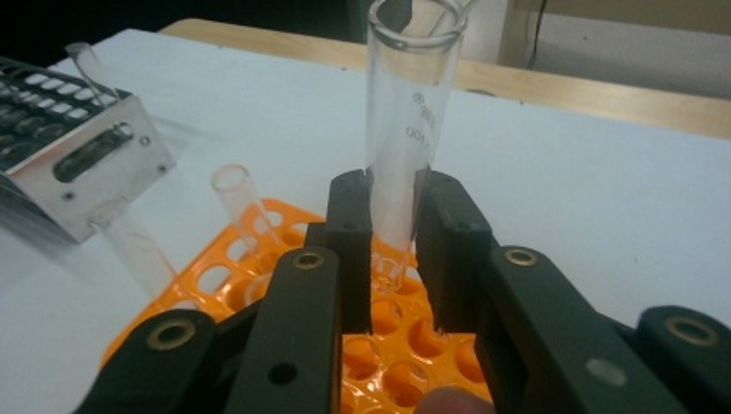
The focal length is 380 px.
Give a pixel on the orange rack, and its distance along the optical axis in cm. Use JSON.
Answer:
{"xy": [388, 345], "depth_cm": 16.3}

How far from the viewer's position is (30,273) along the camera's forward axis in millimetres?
272

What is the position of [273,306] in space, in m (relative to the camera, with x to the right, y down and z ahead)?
(-0.015, 0.016, 0.061)

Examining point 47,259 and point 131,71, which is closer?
point 47,259

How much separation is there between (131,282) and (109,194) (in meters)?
0.08

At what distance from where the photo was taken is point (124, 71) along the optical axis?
1.590 feet

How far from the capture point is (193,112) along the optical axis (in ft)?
1.32

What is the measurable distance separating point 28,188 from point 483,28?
2287 mm

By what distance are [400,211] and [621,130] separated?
32.3cm

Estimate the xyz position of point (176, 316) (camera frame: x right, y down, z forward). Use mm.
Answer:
(-31, 18, 61)

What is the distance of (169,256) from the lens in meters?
0.27

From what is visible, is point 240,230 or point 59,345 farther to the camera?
point 59,345

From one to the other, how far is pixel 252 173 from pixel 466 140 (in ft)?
0.62

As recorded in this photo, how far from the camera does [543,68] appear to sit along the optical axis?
1717mm

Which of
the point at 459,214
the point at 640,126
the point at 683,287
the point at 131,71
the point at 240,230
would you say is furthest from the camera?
the point at 131,71

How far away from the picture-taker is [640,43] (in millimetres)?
1617

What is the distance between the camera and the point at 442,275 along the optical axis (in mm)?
80

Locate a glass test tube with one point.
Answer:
[409,112]

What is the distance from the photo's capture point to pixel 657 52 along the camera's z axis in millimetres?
1627
